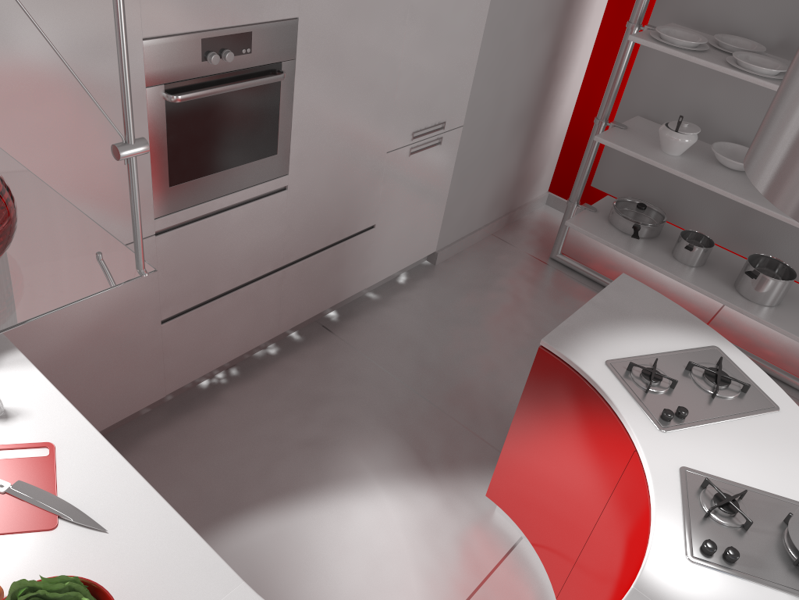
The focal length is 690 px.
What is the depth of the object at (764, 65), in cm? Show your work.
Endpoints: (732, 54), (787, 68)
True size ≈ 25.4 cm
Apparent size = √((787 - 732)² + (68 - 54)²) = 57 px
Depth = focal length · true size / apparent size = 690 · 25.4 / 57 = 307.5 cm
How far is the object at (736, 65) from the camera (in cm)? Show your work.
Endpoints: (725, 60), (783, 77)
True size ≈ 26.9 cm
Apparent size = √((783 - 725)² + (77 - 60)²) = 60 px
Depth = focal length · true size / apparent size = 690 · 26.9 / 60 = 309.4 cm
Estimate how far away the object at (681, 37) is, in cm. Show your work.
Endpoints: (655, 29), (706, 44)
True size ≈ 25.3 cm
Apparent size = √((706 - 655)² + (44 - 29)²) = 53 px
Depth = focal length · true size / apparent size = 690 · 25.3 / 53 = 329.4 cm
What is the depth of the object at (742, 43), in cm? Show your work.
Endpoints: (714, 40), (765, 50)
True size ≈ 25.2 cm
Apparent size = √((765 - 714)² + (50 - 40)²) = 52 px
Depth = focal length · true size / apparent size = 690 · 25.2 / 52 = 334.4 cm
